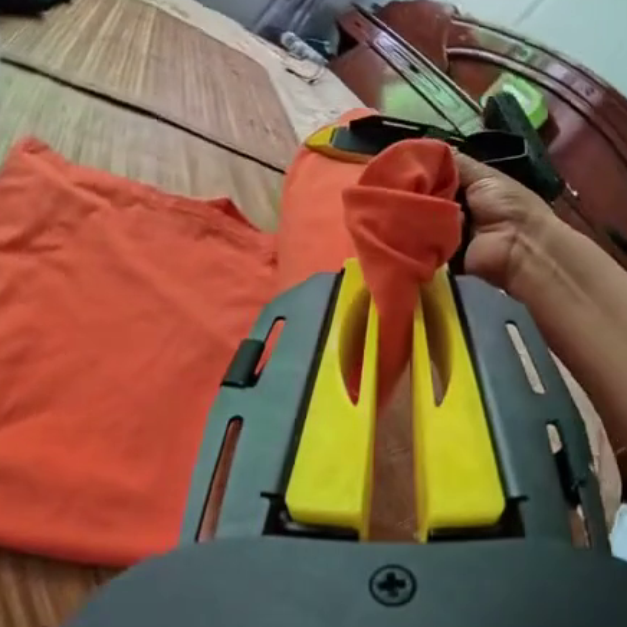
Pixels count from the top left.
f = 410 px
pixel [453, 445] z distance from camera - 7.2 centimeters
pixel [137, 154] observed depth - 47.9 centimeters
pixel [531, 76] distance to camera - 101.0 centimeters
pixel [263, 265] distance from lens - 48.4 centimeters
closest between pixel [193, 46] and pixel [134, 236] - pixel [134, 236]
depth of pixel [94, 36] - 58.1 centimeters
